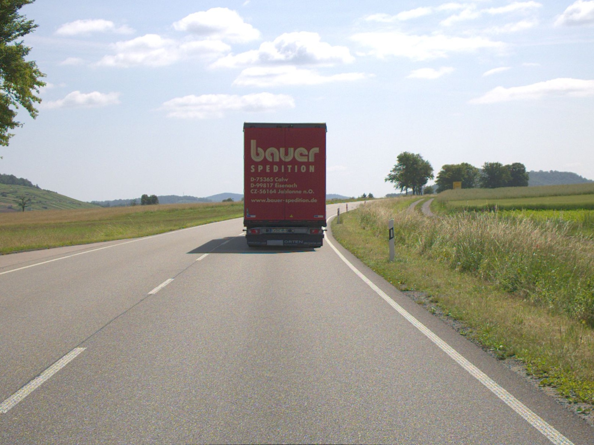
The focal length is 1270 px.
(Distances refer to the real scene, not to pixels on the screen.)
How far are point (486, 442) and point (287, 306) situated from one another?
10.5m

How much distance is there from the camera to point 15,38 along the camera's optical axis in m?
36.4

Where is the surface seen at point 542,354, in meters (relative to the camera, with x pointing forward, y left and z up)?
(12.76, -2.46, -1.31)

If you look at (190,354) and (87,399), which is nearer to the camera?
(87,399)

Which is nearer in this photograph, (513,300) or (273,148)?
(513,300)

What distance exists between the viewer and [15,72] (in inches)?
1534

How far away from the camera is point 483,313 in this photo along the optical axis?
17.3 metres

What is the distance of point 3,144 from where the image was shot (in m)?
43.3

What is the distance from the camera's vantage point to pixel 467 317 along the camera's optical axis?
16.9 m

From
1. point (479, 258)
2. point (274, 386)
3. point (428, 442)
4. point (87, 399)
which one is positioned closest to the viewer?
point (428, 442)

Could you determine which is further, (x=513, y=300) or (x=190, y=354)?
(x=513, y=300)

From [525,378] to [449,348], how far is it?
88.4 inches

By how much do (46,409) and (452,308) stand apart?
394 inches

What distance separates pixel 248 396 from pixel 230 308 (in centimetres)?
810

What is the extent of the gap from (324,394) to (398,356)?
271 cm

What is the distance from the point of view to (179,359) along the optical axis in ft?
40.2

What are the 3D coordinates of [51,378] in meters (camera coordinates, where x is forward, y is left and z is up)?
(10.95, 2.12, -1.34)

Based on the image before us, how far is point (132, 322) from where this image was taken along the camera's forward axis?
1588 cm

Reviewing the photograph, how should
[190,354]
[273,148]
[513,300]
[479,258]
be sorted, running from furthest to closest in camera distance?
1. [273,148]
2. [479,258]
3. [513,300]
4. [190,354]

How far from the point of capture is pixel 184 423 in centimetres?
883

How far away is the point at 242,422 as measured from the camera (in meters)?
8.84

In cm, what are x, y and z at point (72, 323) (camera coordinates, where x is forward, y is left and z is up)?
(1583, 280, -125)

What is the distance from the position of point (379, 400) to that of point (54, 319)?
7445 mm
